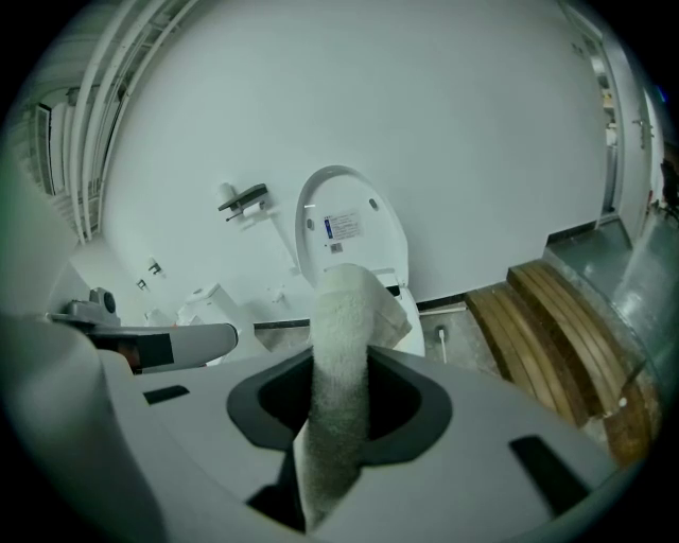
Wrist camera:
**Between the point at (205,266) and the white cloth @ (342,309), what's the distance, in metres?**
1.519

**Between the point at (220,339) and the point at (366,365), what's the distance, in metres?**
0.100

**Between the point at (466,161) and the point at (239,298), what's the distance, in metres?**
1.801

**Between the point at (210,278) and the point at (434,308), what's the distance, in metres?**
1.821

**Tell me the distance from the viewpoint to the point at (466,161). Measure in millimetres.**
539

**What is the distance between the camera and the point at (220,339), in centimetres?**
9.2

